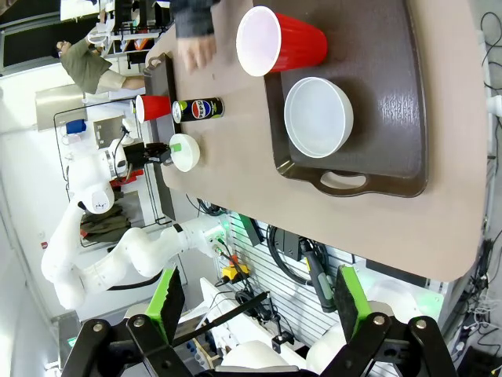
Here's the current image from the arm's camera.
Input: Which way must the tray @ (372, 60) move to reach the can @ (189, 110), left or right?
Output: Left.
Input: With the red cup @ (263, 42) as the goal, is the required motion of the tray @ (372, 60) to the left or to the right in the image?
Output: Left.
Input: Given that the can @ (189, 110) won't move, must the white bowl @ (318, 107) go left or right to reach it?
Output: Left.
